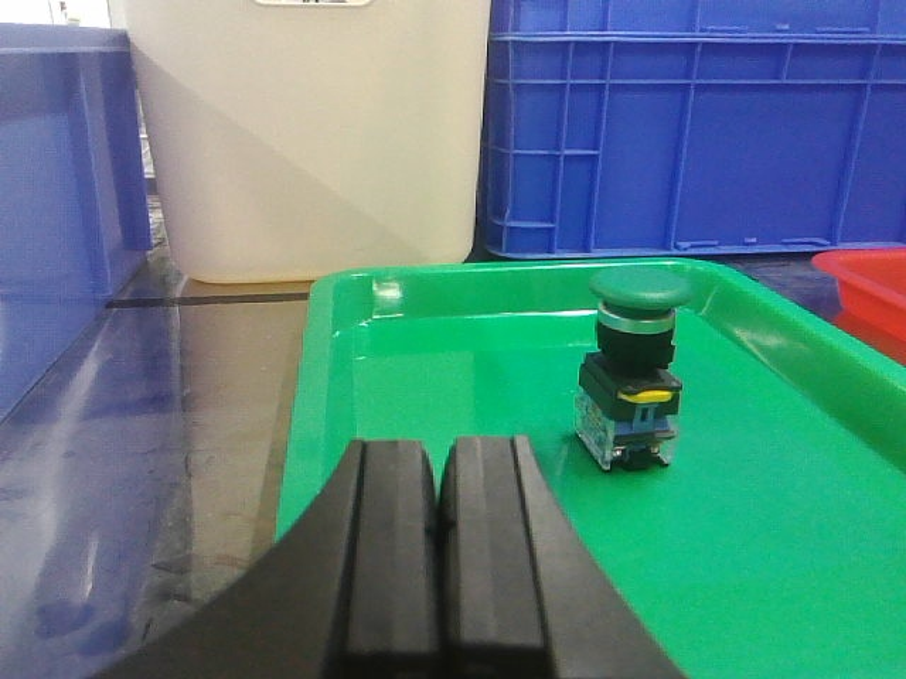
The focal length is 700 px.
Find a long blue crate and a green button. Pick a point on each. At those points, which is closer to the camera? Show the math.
Long blue crate: pixel (74, 205), depth ≈ 39.1 cm
Green button: pixel (643, 290), depth ≈ 25.1 cm
Compare the depths: 25.1 < 39.1
Answer: green button
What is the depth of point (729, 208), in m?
0.544
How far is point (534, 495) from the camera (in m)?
0.091
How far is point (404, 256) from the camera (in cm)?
49.7
